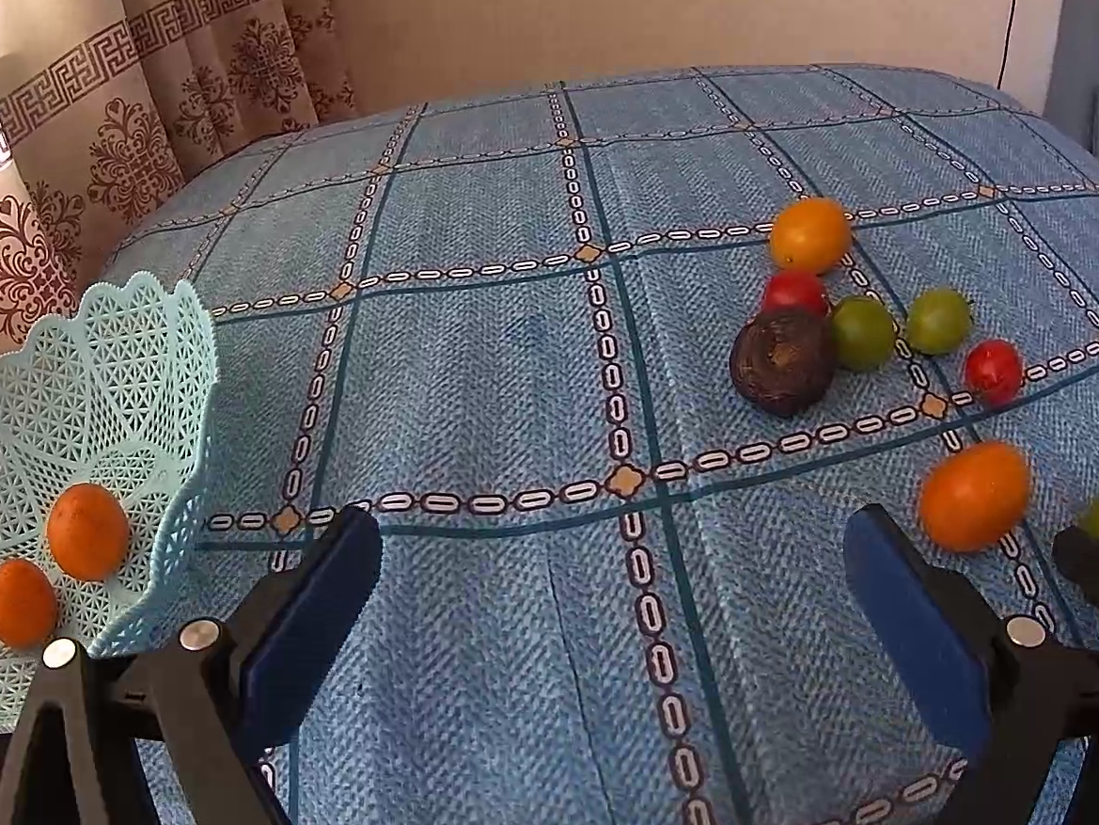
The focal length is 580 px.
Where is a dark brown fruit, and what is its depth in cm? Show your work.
Location: (783, 351)
Opposite edges: (764, 409), (801, 311)
Apparent size = √((801 - 764)² + (409 - 311)²) = 105 px
True size ≈ 3.9 cm
Distance = focal length · true size / apparent size = 580 · 3.9 / 105 = 21.5 cm
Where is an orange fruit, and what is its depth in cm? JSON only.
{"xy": [971, 499], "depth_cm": 14.3}
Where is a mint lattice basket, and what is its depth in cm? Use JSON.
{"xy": [125, 389], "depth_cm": 20.9}
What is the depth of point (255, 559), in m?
0.168
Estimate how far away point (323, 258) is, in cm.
29.1
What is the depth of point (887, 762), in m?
0.117
